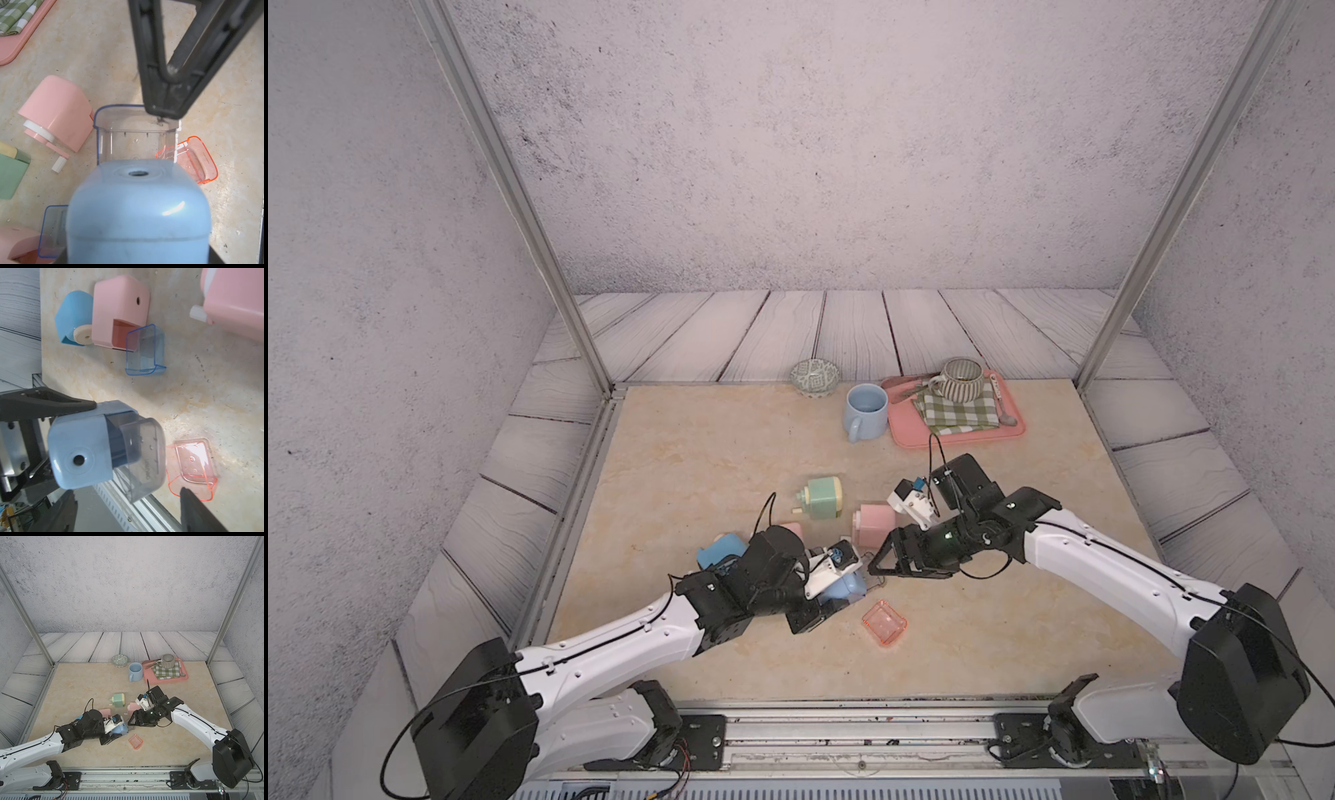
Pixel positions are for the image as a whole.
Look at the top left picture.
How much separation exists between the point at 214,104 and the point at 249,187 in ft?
0.404

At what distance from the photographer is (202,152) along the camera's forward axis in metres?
0.214

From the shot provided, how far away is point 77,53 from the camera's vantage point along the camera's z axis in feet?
1.042

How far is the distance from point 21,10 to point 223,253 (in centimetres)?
55.8

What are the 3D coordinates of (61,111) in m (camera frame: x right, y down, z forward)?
(-0.077, -0.020, 0.170)

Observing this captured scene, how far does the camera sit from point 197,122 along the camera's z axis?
23.5 cm

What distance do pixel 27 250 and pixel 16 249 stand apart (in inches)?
0.61

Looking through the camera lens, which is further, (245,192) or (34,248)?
(245,192)

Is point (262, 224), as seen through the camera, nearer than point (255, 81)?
Yes

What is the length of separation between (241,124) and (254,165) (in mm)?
59

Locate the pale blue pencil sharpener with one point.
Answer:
(138, 209)

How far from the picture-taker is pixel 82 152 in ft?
0.735

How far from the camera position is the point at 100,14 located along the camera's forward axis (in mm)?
369

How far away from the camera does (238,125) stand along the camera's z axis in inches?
8.99

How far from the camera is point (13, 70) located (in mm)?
312

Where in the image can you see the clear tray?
(136,135)

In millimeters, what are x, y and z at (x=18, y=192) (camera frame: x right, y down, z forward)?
(-156, 78, 206)

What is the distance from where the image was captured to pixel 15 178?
0.198m

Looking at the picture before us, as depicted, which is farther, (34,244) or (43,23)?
(43,23)
